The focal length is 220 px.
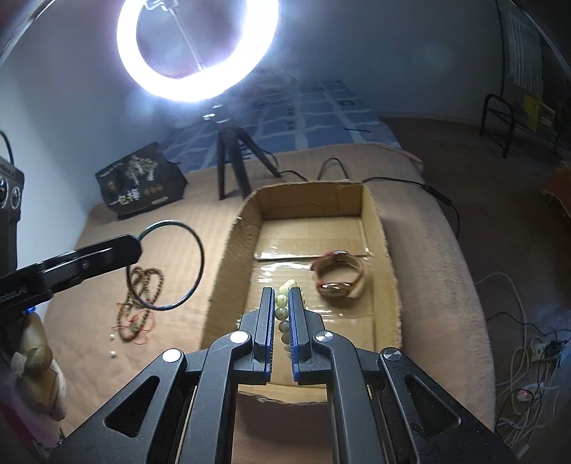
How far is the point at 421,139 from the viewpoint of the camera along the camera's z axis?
1045 millimetres

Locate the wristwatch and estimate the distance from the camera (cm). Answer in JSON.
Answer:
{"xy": [339, 277], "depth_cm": 26.1}

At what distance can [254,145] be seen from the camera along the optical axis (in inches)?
14.28

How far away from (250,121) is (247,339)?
2.814ft

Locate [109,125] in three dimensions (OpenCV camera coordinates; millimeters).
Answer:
(-718, -467, 614)

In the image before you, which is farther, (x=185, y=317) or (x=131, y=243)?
(x=185, y=317)

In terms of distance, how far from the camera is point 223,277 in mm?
236

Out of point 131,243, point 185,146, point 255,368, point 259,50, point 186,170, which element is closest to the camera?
point 255,368

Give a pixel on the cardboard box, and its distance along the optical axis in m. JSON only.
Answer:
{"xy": [378, 228], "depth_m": 0.230}

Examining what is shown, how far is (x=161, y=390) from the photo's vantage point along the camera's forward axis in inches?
1.85

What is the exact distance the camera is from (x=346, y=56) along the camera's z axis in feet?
3.329

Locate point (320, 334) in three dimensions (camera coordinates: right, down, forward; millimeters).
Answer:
(15, 38, 79)

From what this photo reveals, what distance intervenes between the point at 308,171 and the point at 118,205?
0.482 m

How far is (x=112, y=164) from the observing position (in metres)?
0.398

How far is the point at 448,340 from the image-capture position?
176 mm

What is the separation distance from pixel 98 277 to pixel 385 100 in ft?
5.831

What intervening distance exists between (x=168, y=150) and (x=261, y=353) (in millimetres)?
960

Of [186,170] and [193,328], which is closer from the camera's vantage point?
[193,328]

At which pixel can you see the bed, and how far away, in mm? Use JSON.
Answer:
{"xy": [421, 250], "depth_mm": 261}

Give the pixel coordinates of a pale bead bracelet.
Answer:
(283, 302)

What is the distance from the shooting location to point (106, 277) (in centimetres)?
36.2
